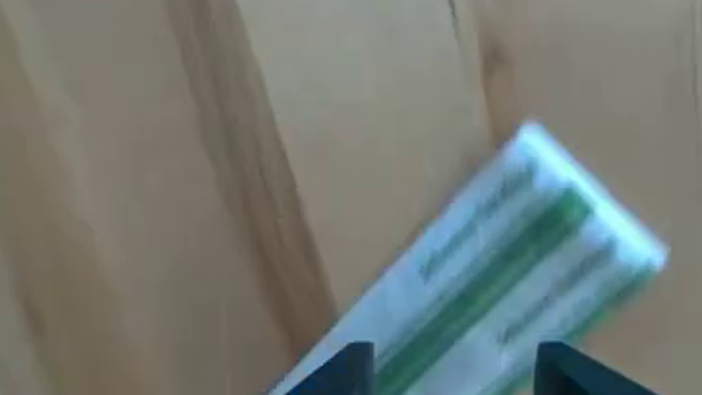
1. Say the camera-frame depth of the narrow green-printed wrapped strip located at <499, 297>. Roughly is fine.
118mm, roughly.
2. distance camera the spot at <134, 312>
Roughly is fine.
Roughly 136mm from the viewpoint.
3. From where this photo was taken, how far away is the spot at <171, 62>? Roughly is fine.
That's 126mm.
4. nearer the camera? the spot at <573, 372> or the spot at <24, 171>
The spot at <573, 372> is closer.
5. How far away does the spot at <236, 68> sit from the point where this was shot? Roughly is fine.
The spot at <236, 68> sits about 124mm away.
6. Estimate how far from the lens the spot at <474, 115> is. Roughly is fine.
About 116mm from the camera.
